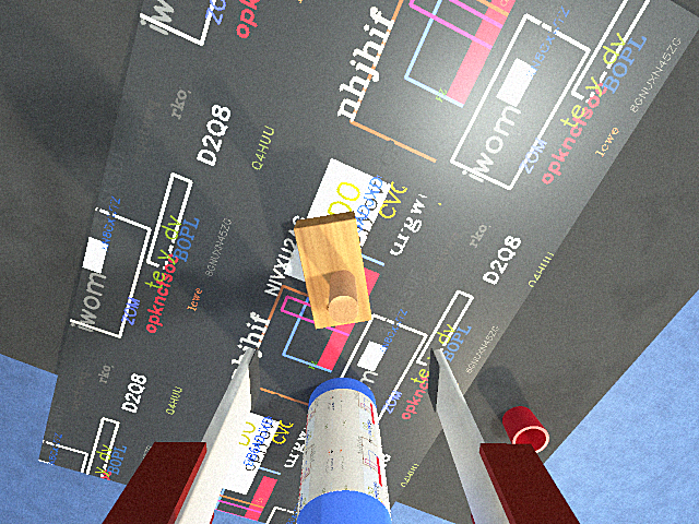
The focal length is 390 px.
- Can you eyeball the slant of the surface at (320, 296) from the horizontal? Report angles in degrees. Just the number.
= 0
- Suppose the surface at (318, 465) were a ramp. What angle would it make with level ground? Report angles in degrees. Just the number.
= 90
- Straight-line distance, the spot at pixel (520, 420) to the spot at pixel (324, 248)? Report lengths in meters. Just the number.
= 0.234
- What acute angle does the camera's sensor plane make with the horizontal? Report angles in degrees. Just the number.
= 20
